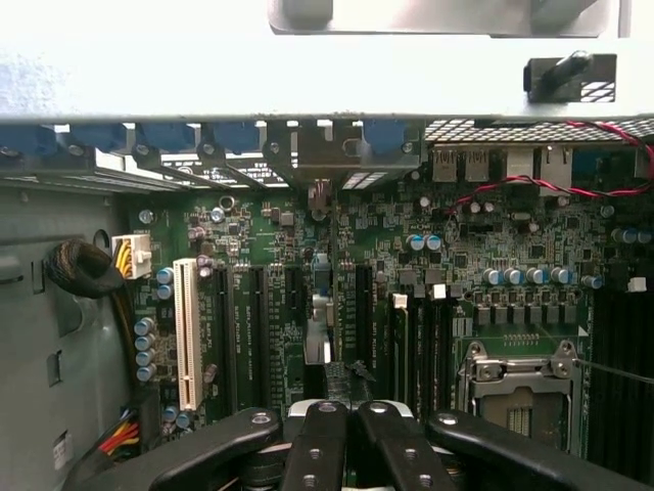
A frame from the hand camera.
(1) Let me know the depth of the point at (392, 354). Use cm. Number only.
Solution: 23.7
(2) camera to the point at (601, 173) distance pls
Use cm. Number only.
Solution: 23.1
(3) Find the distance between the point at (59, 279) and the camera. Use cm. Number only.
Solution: 17.1
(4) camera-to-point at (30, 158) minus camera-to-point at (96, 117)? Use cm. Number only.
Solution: 3.9
